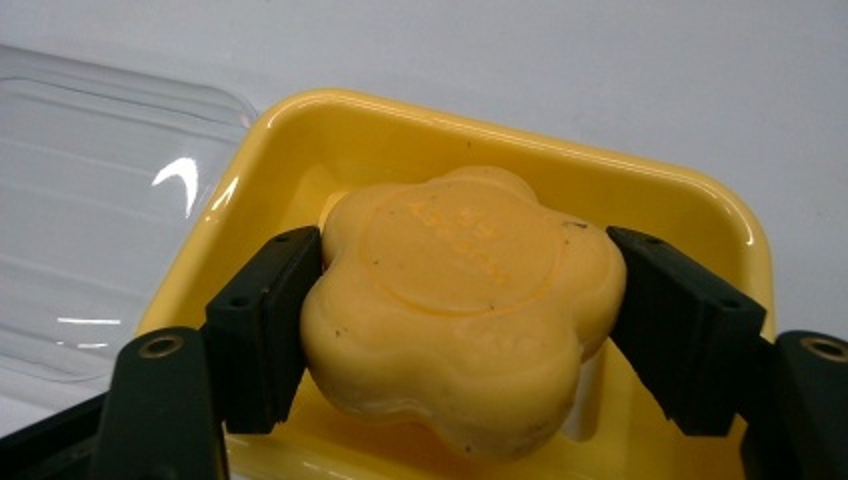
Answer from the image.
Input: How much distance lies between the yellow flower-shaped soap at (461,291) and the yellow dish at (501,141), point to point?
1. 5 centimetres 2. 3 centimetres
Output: 1. 5 centimetres
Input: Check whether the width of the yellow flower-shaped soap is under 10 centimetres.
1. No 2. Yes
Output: 2. Yes
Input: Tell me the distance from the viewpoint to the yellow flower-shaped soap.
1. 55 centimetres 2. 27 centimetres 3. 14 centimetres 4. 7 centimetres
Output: 4. 7 centimetres
